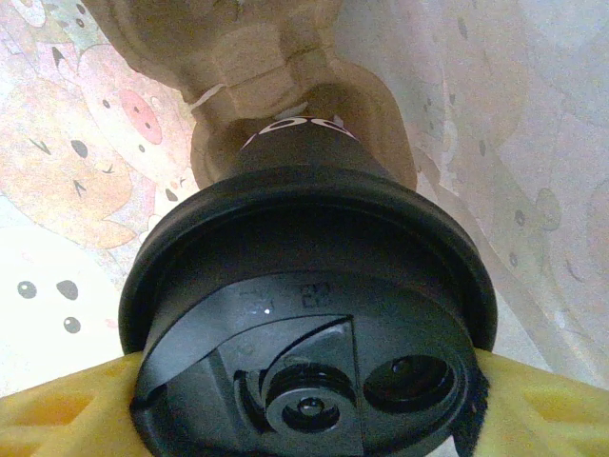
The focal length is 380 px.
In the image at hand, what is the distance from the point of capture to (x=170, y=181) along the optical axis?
17.1 centimetres

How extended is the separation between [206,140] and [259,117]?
0.089 ft

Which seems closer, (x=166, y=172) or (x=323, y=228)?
(x=323, y=228)

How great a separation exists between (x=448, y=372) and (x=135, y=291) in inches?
2.61

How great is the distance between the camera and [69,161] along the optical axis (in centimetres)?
12.7

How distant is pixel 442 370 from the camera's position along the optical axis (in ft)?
0.242

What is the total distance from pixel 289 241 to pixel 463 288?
42 mm

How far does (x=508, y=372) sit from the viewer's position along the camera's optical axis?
0.076m

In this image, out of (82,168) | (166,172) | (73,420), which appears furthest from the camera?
(166,172)

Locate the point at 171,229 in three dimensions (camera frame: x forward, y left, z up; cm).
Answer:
(7.3, 2.5, 0.0)

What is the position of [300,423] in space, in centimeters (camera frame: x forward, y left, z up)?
(7.3, 0.0, -3.8)

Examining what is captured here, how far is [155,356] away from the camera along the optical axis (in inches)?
2.65

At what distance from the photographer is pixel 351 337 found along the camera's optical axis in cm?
6.4

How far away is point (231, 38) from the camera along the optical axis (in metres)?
0.147

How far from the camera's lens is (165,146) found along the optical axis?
175mm

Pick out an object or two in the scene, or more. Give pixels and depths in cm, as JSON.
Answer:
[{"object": "cardboard carrier", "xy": [239, 57], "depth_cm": 15.2}, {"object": "takeout coffee", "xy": [304, 315], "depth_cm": 6.2}]

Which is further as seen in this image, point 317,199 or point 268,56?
point 268,56
